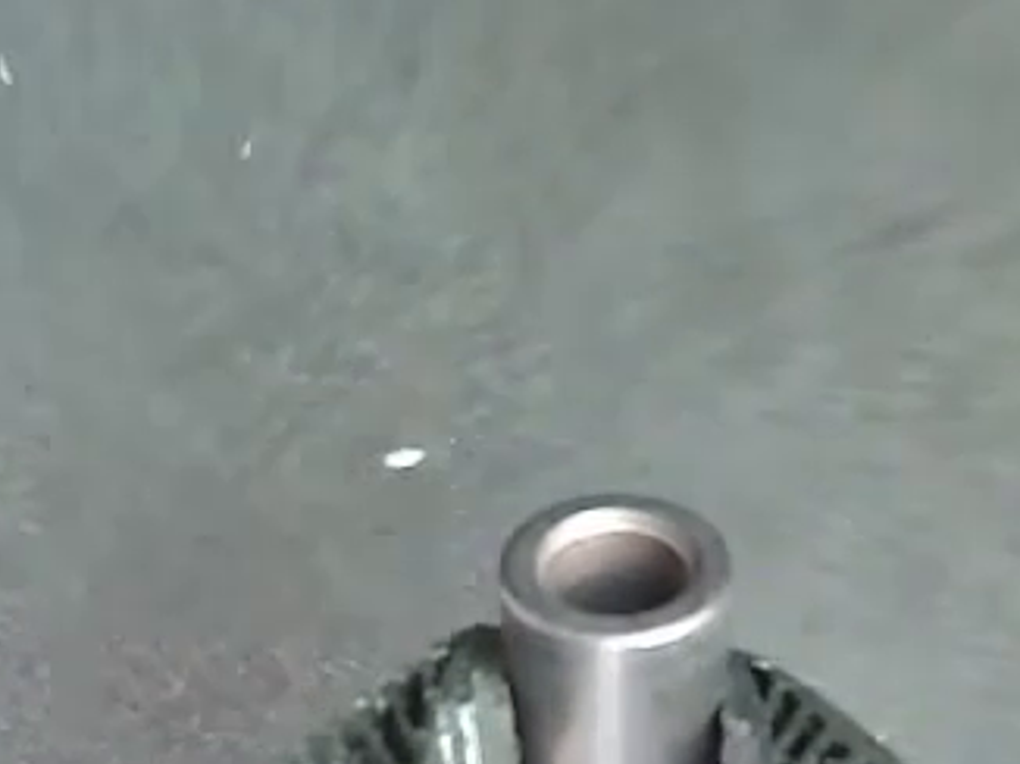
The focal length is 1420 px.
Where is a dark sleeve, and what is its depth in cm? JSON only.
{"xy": [617, 734], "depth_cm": 11.8}
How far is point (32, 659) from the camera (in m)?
0.20
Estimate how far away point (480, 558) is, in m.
0.19
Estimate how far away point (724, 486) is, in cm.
18.4
